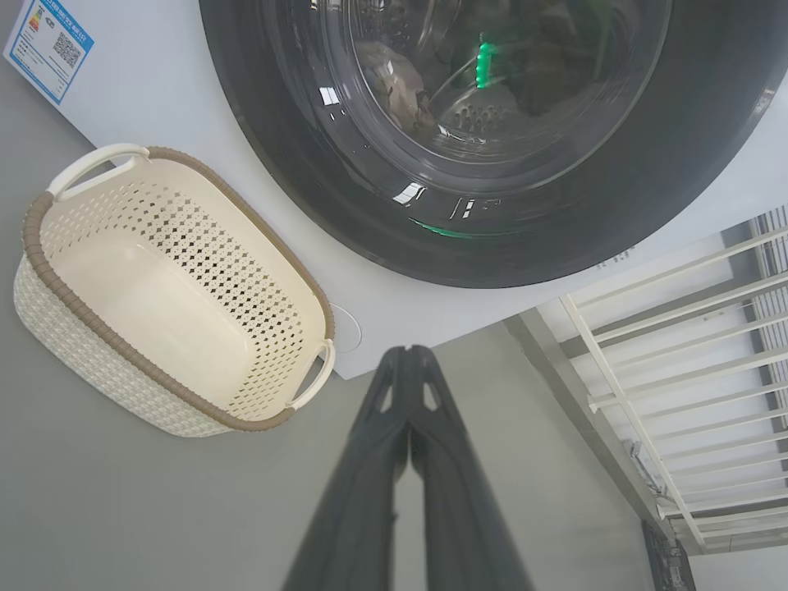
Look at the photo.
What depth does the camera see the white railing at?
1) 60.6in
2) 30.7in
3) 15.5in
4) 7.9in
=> 1)
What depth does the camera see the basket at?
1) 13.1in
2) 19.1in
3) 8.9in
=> 2)
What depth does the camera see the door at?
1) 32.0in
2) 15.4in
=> 2)
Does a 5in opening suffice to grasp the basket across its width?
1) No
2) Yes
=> 1)
